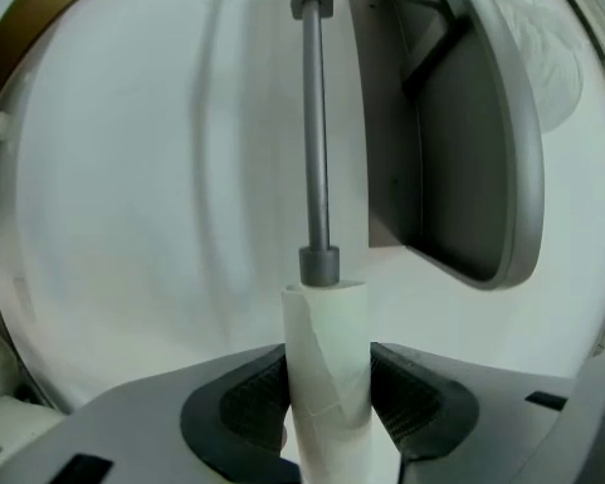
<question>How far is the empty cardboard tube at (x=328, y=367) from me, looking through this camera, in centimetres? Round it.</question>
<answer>About 7cm from the camera.</answer>
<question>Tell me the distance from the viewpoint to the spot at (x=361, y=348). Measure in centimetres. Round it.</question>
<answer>7cm, roughly.</answer>
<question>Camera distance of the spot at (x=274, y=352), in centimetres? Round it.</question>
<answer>Approximately 8cm.</answer>
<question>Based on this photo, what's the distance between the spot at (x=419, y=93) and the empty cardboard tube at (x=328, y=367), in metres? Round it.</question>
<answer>It's about 0.19m.</answer>
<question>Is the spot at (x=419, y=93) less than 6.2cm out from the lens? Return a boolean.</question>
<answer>False</answer>
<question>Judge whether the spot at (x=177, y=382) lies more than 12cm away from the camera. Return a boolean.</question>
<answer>False</answer>
